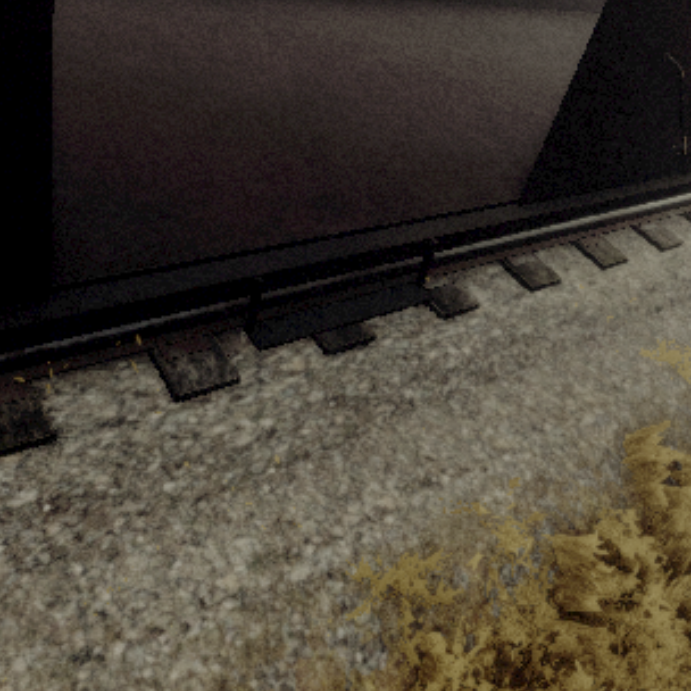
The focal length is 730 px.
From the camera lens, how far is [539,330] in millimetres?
5761

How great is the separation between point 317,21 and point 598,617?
195 inches

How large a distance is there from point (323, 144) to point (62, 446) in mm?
2199

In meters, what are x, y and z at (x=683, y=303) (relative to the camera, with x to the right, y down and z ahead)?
(3.32, -0.41, 6.77)

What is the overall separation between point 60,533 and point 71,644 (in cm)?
53

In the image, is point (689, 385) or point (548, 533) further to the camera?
point (689, 385)

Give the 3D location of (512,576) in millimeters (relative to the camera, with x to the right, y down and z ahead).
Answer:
(1017, 1364, 4426)

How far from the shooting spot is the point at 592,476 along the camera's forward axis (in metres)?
5.00

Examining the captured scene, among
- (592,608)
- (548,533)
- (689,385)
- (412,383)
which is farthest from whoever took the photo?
(689,385)

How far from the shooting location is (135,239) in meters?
3.34

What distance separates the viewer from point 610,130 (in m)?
4.42

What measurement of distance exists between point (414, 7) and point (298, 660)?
5.85 meters

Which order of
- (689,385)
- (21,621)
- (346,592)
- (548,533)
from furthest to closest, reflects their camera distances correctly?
(689,385) → (548,533) → (346,592) → (21,621)

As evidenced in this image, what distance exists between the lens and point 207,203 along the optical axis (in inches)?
145

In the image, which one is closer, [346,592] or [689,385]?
[346,592]

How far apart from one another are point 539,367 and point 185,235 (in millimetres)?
3184

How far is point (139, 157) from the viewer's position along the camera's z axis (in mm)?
3821

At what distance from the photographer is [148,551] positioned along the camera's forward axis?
389 cm

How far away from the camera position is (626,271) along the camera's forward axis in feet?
21.9

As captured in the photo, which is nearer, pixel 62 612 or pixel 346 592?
pixel 62 612

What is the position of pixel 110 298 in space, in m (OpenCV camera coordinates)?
(-0.92, -0.20, 3.05)

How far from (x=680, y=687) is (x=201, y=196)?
3.68 meters

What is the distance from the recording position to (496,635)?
14.1 feet
